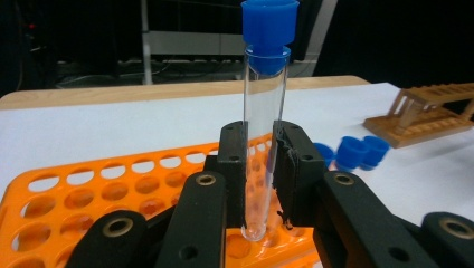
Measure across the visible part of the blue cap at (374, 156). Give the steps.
Physical size ~ 2.0 cm
Endpoints: (373, 168), (377, 138)
Size in the image = sqrt((377 - 373)**2 + (168 - 138)**2) = 30 px
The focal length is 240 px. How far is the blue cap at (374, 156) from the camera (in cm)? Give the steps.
Distance = focal length * physical size / size in the image = 240 * 2.0 / 30 = 16.0 cm
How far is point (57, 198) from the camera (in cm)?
16.5
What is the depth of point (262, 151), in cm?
8.4
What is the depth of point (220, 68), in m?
2.217
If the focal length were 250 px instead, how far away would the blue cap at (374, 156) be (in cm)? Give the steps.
Distance = focal length * physical size / size in the image = 250 * 2.0 / 30 = 16.7 cm
